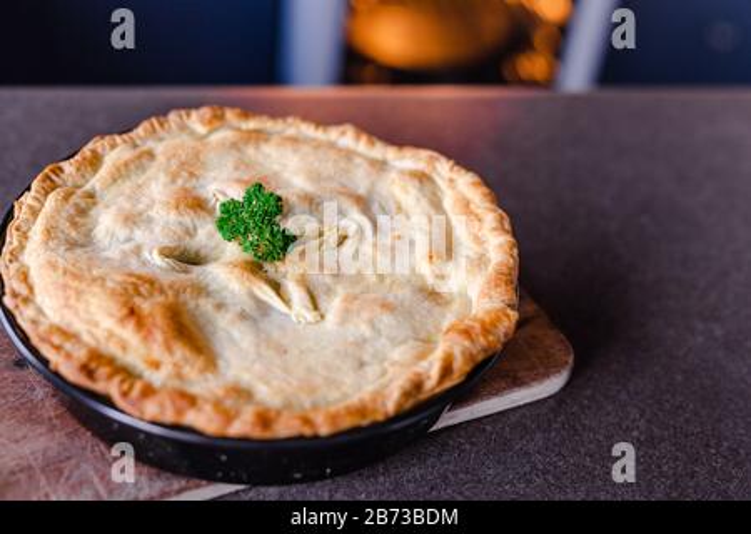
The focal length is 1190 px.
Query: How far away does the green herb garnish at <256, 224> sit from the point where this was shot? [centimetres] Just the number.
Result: 61.4
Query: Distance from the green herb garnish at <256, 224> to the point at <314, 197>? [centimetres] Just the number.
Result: 5.4
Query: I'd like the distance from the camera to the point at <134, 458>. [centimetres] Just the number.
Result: 56.5
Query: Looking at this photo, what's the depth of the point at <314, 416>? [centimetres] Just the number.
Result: 53.4
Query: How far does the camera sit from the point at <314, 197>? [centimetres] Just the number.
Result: 65.6
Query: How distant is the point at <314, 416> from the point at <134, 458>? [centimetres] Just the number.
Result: 9.6
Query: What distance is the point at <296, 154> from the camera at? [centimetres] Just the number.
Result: 68.6
